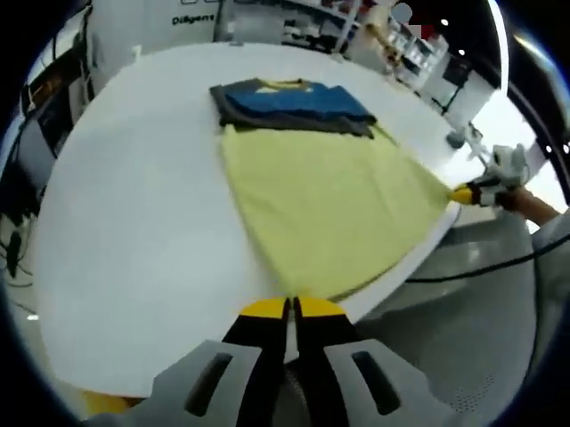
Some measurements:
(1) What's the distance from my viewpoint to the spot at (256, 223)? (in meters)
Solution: 0.175 meters
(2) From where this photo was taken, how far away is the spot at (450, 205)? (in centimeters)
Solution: 30.6 centimeters
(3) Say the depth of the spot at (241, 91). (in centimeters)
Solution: 29.8 centimeters
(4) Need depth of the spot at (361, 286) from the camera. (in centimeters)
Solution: 16.9 centimeters
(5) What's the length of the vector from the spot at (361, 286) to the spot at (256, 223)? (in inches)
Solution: 4.7 inches
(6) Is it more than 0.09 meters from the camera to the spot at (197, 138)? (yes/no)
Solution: Yes
